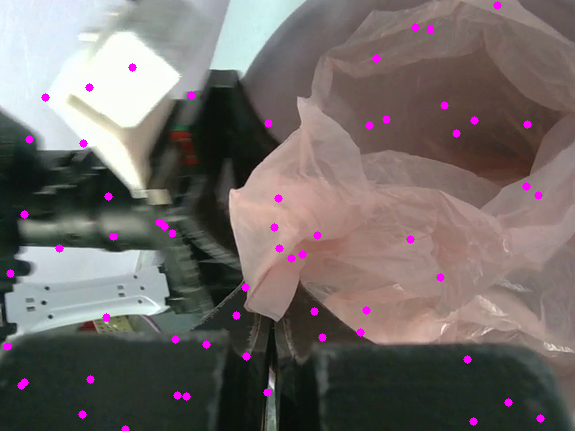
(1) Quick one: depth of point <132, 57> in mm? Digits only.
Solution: 135
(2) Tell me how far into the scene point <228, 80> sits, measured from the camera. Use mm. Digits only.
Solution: 206
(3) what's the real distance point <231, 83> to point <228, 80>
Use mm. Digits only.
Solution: 4
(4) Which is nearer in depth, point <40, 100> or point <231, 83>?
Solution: point <231, 83>
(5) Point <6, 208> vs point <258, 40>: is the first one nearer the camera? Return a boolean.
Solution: true
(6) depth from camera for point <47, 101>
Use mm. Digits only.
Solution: 631
